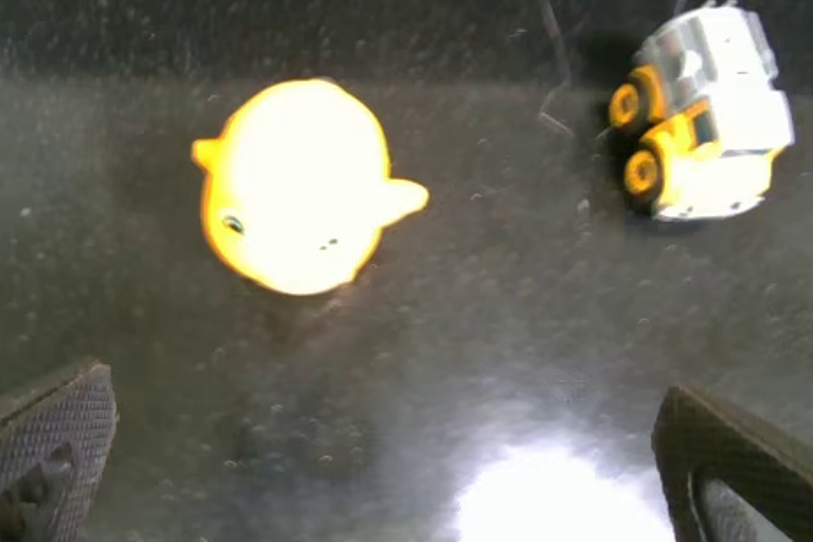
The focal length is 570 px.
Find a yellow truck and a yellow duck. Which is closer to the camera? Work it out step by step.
Yellow truck: at (695, 104), depth ≈ 28.3 cm
Yellow duck: at (301, 196), depth ≈ 17.9 cm
Comparison: 17.9 < 28.3
Answer: yellow duck
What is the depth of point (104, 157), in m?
0.31
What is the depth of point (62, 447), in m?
0.08
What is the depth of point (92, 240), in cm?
29.2
